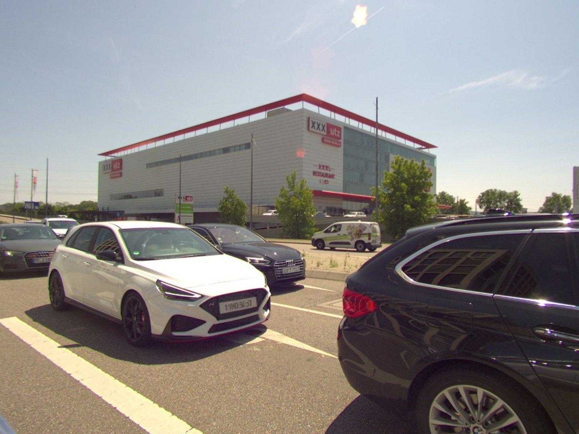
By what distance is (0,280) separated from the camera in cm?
941

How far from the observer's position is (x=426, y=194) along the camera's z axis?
3269 centimetres

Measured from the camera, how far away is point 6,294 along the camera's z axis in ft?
25.0

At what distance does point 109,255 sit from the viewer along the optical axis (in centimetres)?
490

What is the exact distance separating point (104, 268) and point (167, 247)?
1.28 metres

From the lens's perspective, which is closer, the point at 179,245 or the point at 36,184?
the point at 179,245

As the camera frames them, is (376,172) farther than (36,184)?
No

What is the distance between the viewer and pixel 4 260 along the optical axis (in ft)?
31.7

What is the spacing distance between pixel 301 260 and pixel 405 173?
2936 centimetres

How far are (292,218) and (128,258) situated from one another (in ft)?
123

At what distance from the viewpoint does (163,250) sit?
619 centimetres

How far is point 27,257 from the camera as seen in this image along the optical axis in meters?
9.79

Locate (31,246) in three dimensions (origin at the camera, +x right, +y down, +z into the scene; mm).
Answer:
(-6876, 762, 10054)

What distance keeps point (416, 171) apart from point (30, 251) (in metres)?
30.9

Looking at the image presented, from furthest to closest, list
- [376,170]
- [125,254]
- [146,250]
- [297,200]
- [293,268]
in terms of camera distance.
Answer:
[297,200] > [376,170] > [293,268] > [146,250] > [125,254]

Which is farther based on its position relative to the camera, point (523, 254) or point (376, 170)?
point (376, 170)

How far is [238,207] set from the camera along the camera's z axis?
167 feet

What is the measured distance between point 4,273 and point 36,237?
247cm

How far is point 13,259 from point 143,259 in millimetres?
7056

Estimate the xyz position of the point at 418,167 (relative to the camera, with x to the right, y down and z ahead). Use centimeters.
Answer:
(1143, -427, 3410)

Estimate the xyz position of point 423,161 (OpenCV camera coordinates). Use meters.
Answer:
(11.84, -4.80, 33.80)

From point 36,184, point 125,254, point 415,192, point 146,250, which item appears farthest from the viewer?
point 36,184

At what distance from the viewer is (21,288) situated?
834 cm
